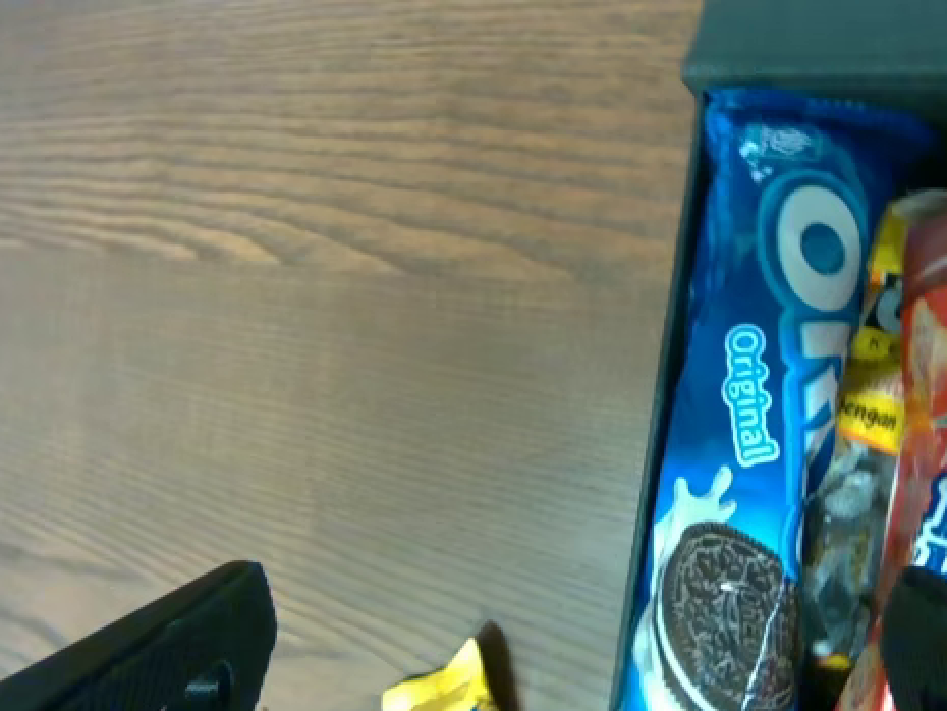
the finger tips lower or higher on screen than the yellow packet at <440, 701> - higher
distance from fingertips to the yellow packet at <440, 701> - 21.2cm
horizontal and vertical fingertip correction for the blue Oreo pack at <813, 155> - right by 6.1cm, up by 4.7cm
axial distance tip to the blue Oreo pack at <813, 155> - 10.0cm
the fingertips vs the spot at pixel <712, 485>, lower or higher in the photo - lower
